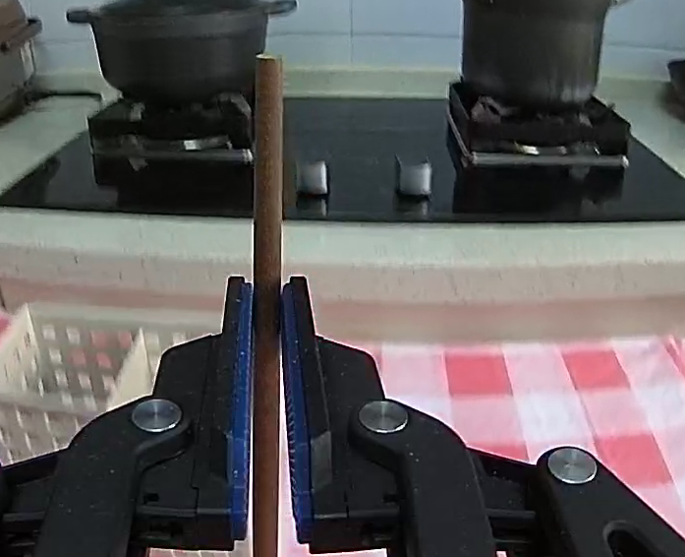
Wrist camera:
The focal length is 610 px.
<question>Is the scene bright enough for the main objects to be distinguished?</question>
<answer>Yes, the scene is lit well enough for the main objects to be distinguished.</answer>
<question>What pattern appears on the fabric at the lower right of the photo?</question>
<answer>Red and white checks</answer>
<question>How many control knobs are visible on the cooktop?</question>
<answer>There are two control knobs visible on the cooktop.</answer>
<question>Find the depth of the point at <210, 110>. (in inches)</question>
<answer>roughly 27.6 inches</answer>
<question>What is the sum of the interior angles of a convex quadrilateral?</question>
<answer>The interior angles of a convex quadrilateral sum to 360 degrees.</answer>
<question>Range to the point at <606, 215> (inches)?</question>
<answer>roughly 23.0 inches</answer>
